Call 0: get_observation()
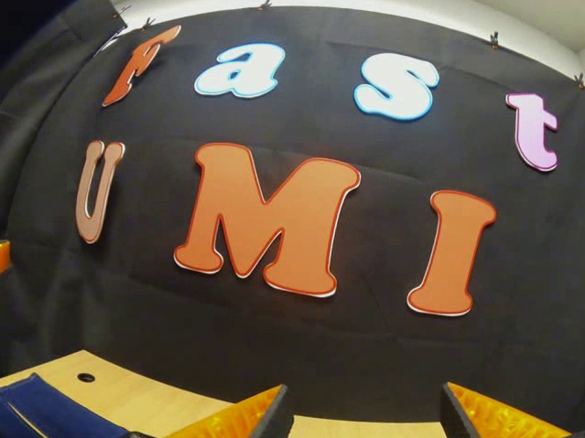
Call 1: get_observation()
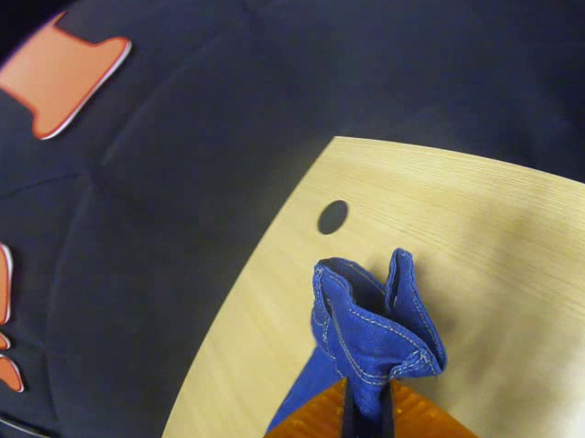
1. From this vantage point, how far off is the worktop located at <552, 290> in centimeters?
15.9
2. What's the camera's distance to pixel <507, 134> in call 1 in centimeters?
48.4
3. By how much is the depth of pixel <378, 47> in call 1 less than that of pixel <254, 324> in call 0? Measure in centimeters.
17.9
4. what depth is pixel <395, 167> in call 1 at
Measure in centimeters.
38.4
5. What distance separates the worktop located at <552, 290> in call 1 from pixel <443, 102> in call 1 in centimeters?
46.5
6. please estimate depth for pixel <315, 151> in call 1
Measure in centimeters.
53.0
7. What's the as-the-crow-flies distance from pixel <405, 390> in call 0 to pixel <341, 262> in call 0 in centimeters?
42.1
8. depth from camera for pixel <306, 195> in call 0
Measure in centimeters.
61.1
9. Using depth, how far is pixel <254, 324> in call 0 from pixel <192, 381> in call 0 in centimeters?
28.1
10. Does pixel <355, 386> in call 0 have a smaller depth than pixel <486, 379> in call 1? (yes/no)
No
